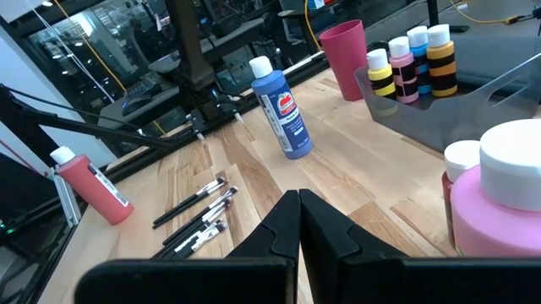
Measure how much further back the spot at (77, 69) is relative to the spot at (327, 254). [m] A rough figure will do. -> 3.2 m.
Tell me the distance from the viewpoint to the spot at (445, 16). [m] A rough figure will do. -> 3.1 m.
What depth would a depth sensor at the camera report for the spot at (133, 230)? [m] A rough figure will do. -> 0.5 m.
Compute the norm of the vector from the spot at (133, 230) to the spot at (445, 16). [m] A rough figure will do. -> 3.8 m.
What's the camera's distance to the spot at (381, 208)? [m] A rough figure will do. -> 0.3 m.
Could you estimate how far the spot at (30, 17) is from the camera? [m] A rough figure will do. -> 2.9 m.
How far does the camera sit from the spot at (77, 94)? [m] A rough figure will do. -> 3.3 m.
